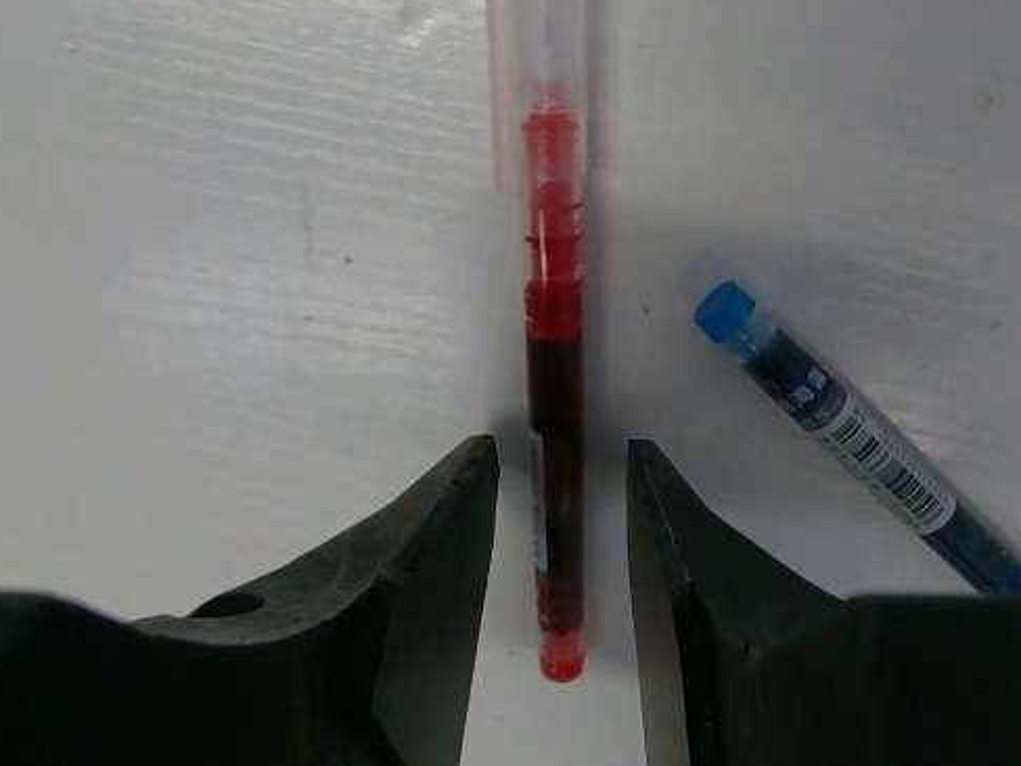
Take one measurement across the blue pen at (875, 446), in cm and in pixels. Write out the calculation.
Real size: about 1.0 cm
Opposite edges: (851, 472), (893, 427)
Size in the image = sqrt((893 - 851)^2 + (472 - 427)^2) = 62 px
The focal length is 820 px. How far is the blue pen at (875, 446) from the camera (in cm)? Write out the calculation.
Depth = focal length * real size / size in the image = 820 * 1.0 / 62 = 13.2 cm
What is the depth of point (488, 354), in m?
0.143
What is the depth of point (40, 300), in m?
0.144
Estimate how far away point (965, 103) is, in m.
0.121
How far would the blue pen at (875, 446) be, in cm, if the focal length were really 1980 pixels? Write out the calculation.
Depth = focal length * real size / size in the image = 1980 * 1.0 / 62 = 31.9 cm
